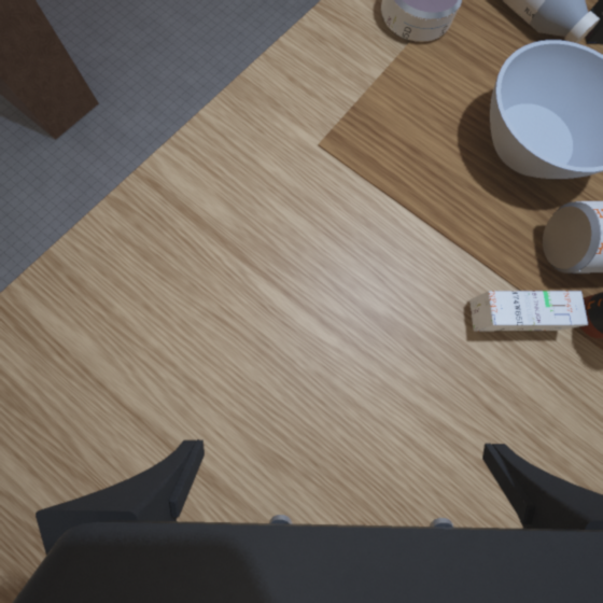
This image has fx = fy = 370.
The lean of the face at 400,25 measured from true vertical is 0 degrees.
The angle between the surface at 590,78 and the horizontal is 68 degrees.
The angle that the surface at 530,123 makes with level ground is 0 degrees.
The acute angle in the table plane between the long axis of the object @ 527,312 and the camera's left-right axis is 1 degree.
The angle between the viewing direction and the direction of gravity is 14 degrees.
